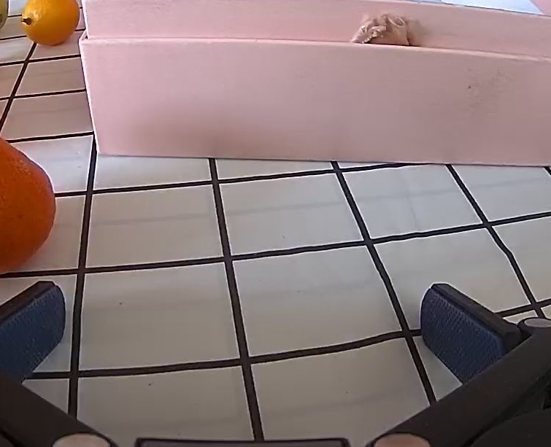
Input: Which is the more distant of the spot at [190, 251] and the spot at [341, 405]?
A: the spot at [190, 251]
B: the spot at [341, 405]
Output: A: the spot at [190, 251]
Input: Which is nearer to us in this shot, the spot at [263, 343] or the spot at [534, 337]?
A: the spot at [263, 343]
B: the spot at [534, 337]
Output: B: the spot at [534, 337]
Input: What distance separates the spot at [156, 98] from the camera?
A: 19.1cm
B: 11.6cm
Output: A: 19.1cm
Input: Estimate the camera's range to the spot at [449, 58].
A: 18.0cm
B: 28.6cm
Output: A: 18.0cm
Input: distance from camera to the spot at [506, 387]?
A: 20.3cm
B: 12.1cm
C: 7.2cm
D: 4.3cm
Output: C: 7.2cm
